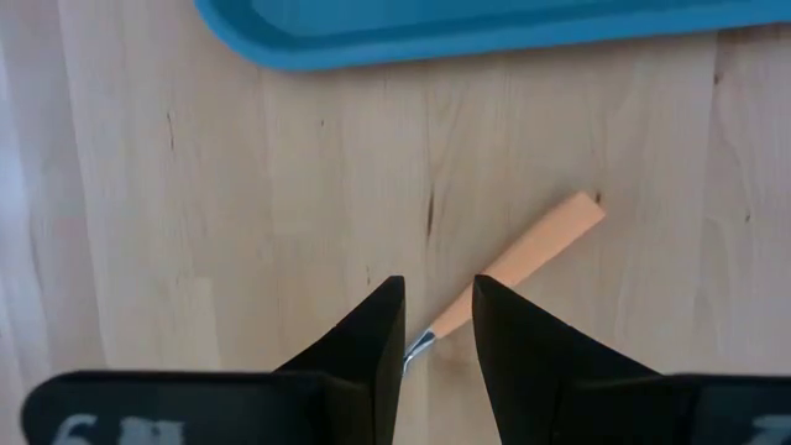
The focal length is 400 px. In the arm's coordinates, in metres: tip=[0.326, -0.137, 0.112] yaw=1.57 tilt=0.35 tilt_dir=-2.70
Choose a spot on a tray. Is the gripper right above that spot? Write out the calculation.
Tray: at (496, 30)
Spot straight below the gripper: (450, 253)
Gap right in the image ~ 0.022 m
Gap up in the image ~ 0.108 m
Image right, in the arm's axes = (cos(yaw), sin(yaw)) = (cos(1.57), sin(1.57)) = (0.001, 1.000)
Image up, in the arm's axes = (-sin(yaw), cos(yaw)) = (-1.000, 0.001)
Move = gap right * image right + gap up * image up = 0.022 * (0.001, 1.000) + 0.108 * (-1.000, 0.001) = (-0.108, 0.022) m
Goal = tip + move = (0.326, -0.137) + (-0.108, 0.022) = (0.218, -0.115) m
Length of the move = sqrt((-0.108)**2 + 0.022**2) = 0.110 m
Lined up (within 0.02 m)? 0.110 >= 0.02, so no
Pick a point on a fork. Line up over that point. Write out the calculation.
Fork: at (519, 267)
Spot straight below the gripper: (450, 253)
Gap right in the image ~ 0.038 m
Gap up in the image ~ -0.008 m
Image right, in the arm's axes = (cos(yaw), sin(yaw)) = (cos(1.57), sin(1.57)) = (0.001, 1.000)
Image up, in the arm's axes = (-sin(yaw), cos(yaw)) = (-1.000, 0.001)
Move = gap right * image right + gap up * image up = 0.038 * (0.001, 1.000) + (-0.008) * (-1.000, 0.001) = (0.008, 0.038) m
Goal = tip + move = (0.326, -0.137) + (0.008, 0.038) = (0.334, -0.099) m
Length of the move = sqrt(0.008**2 + 0.038**2) = 0.039 m
Lined up before moving (within 0.02 m)? 0.039 >= 0.02, so no
